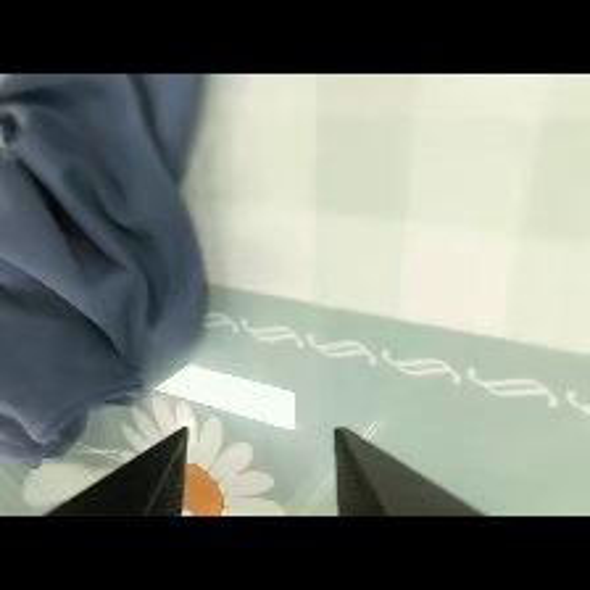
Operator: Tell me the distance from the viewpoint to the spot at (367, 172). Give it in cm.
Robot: roughly 23.8 centimetres
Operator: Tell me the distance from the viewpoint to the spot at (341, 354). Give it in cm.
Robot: roughly 28.3 centimetres
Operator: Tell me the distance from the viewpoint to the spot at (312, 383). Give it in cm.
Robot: roughly 29.9 centimetres
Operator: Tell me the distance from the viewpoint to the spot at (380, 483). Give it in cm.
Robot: roughly 15.0 centimetres
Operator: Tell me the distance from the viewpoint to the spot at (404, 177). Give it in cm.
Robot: roughly 23.1 centimetres
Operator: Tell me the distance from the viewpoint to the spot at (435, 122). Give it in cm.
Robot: roughly 21.7 centimetres
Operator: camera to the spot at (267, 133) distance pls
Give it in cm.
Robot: roughly 25.4 centimetres
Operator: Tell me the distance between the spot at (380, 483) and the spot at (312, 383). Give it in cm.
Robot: roughly 15.0 centimetres
